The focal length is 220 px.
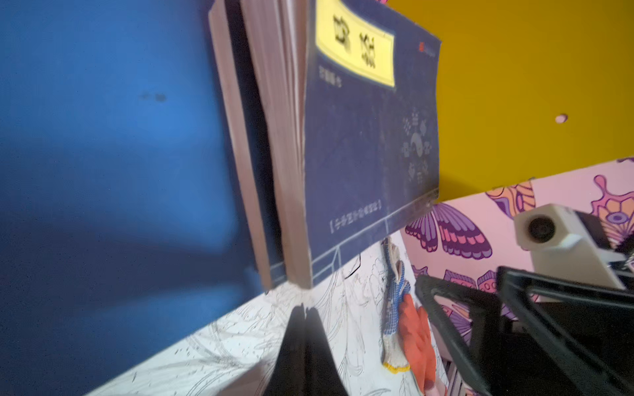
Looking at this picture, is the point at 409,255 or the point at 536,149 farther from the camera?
the point at 409,255

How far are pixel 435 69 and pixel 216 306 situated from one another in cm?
24.2

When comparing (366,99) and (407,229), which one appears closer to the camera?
(366,99)

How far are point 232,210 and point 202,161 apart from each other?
2.5 cm

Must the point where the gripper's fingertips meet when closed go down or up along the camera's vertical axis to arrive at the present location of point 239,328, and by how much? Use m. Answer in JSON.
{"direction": "down", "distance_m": 0.082}

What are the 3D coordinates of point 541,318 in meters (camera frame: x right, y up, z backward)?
(0.115, -0.057, -0.107)

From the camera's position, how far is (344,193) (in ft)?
0.34

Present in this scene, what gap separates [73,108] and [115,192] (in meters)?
0.03

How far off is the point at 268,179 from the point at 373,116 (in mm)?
73

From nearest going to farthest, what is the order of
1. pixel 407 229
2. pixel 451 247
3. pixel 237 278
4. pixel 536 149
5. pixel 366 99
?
1. pixel 237 278
2. pixel 366 99
3. pixel 536 149
4. pixel 451 247
5. pixel 407 229

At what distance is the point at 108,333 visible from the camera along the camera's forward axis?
0.07 m

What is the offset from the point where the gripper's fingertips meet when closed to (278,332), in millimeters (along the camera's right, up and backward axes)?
(-29, -102, -168)

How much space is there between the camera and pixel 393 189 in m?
0.14

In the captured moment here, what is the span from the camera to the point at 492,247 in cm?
47.4

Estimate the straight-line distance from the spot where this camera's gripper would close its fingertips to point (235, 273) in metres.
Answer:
0.04

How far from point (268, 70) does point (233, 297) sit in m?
0.09

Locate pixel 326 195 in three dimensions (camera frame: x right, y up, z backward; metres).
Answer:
(0.009, -0.001, -0.094)

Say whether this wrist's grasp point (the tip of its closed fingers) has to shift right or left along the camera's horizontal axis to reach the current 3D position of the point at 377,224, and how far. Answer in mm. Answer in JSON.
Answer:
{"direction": "right", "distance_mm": 42}

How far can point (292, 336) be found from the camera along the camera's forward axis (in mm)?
74

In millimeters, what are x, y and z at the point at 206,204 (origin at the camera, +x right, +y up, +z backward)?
(-44, -5, -99)

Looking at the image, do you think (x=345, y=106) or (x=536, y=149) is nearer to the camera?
(x=345, y=106)

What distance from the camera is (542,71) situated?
6.43 inches

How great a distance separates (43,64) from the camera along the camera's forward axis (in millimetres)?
74

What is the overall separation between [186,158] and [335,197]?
0.07 m

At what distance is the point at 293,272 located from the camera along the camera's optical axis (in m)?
0.09

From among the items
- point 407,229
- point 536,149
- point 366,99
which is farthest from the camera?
point 407,229

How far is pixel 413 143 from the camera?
0.570 ft
